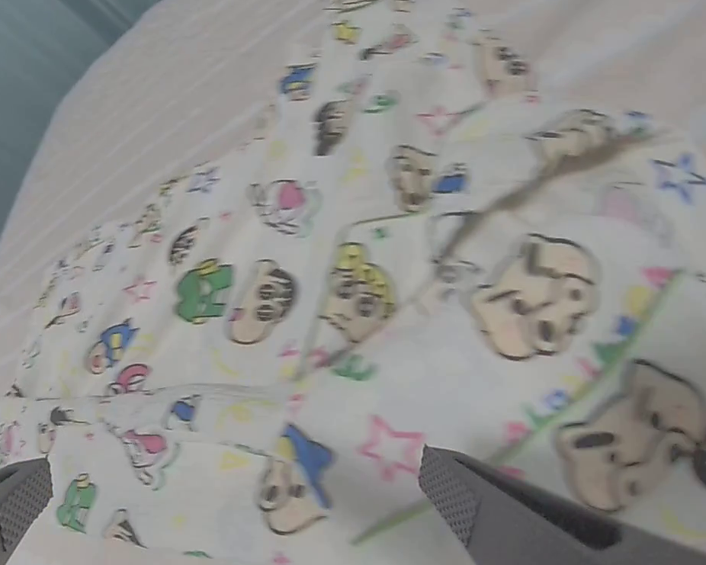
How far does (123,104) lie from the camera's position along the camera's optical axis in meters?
0.59

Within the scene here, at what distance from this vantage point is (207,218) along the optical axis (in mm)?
291

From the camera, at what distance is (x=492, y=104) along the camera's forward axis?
0.21m

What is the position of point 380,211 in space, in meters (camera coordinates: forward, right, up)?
(0.209, 0.015, 0.036)

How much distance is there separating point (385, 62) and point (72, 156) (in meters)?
0.70

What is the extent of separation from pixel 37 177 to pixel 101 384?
2.647 feet

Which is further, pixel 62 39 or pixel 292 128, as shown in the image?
pixel 62 39

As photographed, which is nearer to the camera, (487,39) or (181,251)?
(487,39)

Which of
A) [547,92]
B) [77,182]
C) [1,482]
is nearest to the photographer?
[1,482]

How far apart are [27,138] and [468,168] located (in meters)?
1.97

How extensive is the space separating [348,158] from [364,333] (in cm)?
9.9

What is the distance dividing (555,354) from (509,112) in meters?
0.13

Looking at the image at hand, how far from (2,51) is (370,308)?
1.80 meters

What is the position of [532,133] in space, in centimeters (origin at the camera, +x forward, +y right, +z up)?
(18.3, 8.8, 6.8)

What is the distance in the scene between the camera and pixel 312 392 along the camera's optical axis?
0.17 meters

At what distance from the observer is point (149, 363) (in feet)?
0.81

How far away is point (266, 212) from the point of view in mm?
261

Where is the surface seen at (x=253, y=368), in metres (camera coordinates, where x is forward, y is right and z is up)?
(0.205, -0.051, -0.047)

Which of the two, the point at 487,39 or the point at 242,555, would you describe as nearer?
the point at 242,555

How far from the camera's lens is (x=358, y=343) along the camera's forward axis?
191 mm

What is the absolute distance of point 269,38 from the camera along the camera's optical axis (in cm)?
40.4

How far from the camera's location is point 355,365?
0.560ft

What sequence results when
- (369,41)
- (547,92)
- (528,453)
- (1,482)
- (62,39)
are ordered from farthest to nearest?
(62,39) > (369,41) > (547,92) > (528,453) > (1,482)
